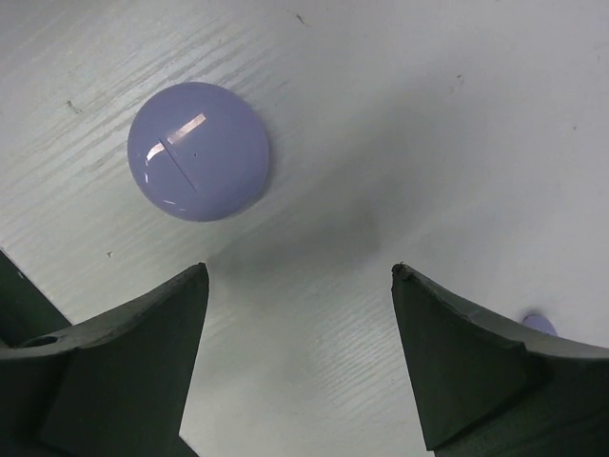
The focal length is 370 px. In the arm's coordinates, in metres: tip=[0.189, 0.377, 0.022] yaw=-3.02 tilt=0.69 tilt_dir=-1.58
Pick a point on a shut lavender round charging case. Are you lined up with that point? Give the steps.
Shut lavender round charging case: pixel (198, 151)
Spot straight below the gripper: (297, 263)
Error right in the picture ~ -0.037 m
Error up in the picture ~ 0.047 m
Picture right, in the arm's axes = (cos(yaw), sin(yaw)) = (cos(-3.02), sin(-3.02)) = (-0.993, -0.121)
Picture up, in the arm's axes = (-sin(yaw), cos(yaw)) = (0.121, -0.993)
Move = error right * picture right + error up * picture up = -0.037 * (-0.993, -0.121) + 0.047 * (0.121, -0.993) = (0.042, -0.042) m
Target = tip + move = (0.189, 0.377) + (0.042, -0.042) = (0.231, 0.335) m
Distance to move = sqrt(0.042**2 + (-0.042)**2) = 0.059 m
Lined up (within 0.02 m)? 0.059 >= 0.02, so no
